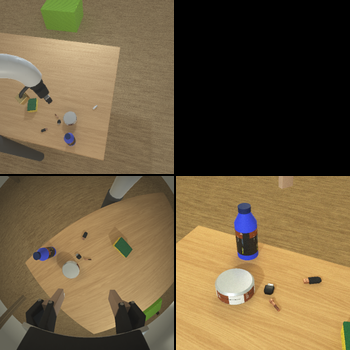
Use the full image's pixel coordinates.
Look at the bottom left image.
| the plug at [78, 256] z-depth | 37 centimetres |
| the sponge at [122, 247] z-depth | 34 centimetres |
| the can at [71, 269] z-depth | 36 centimetres |
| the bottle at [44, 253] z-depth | 26 centimetres |
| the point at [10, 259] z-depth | 124 centimetres |
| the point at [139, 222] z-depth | 33 centimetres |
